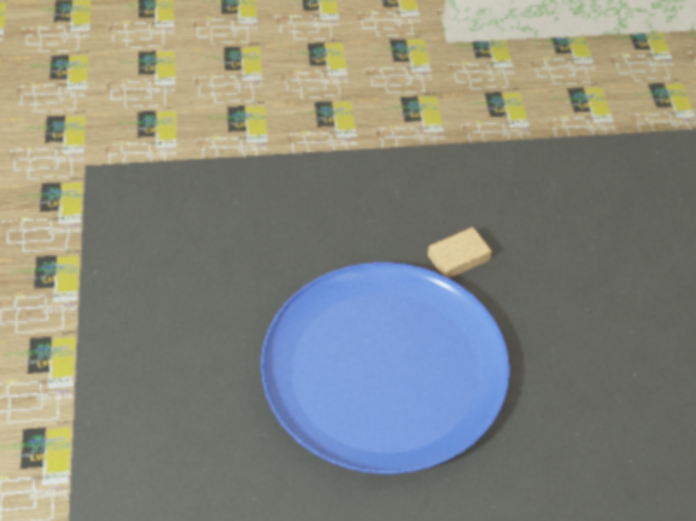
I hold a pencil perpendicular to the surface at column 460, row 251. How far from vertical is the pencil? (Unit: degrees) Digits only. 0
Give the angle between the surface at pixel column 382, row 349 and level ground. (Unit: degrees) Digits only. 0
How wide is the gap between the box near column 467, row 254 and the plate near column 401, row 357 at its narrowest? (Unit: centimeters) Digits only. 1
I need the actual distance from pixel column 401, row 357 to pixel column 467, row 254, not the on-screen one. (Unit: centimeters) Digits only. 14
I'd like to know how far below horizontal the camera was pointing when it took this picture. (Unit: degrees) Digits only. 52
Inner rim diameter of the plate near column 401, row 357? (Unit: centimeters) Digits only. 24
